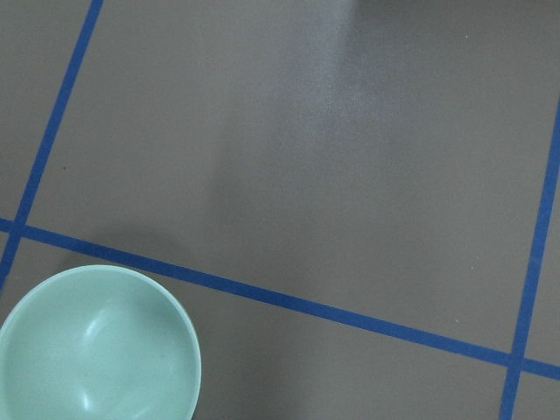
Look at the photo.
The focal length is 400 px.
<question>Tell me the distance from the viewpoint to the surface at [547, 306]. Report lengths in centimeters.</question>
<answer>31.2 cm</answer>
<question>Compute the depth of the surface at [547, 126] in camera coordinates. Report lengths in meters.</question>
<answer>0.327 m</answer>
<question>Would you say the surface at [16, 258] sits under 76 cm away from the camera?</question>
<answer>yes</answer>
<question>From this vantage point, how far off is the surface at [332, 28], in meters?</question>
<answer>0.337 m</answer>
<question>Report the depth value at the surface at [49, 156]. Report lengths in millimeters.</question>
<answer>328 mm</answer>
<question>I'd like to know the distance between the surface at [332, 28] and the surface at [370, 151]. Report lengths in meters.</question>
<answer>0.109 m</answer>
